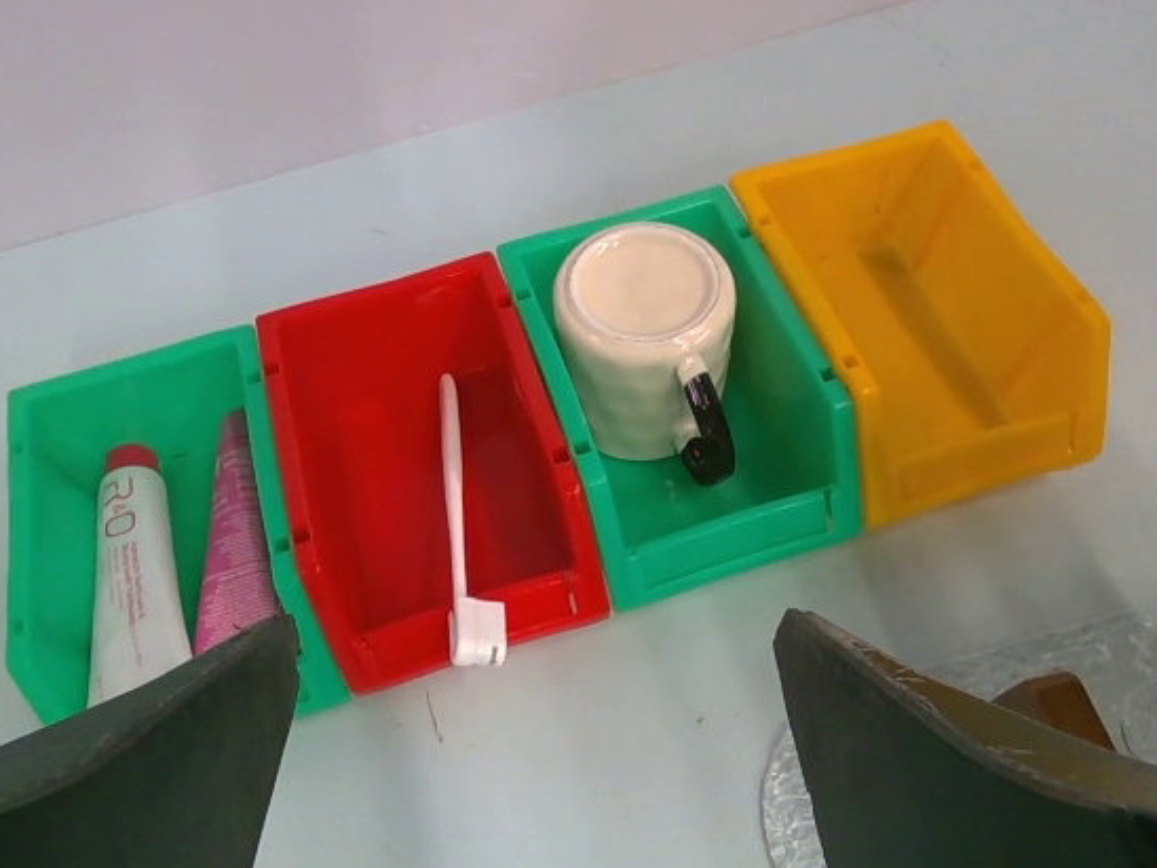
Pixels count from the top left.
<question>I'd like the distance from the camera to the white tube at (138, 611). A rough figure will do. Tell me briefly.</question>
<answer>15 in, roughly.</answer>
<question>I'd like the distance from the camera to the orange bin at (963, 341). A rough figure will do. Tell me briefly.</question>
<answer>18 in, roughly.</answer>
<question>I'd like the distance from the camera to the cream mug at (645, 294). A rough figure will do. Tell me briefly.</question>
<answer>15 in, roughly.</answer>
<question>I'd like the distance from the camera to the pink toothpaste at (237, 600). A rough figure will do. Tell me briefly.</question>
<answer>15 in, roughly.</answer>
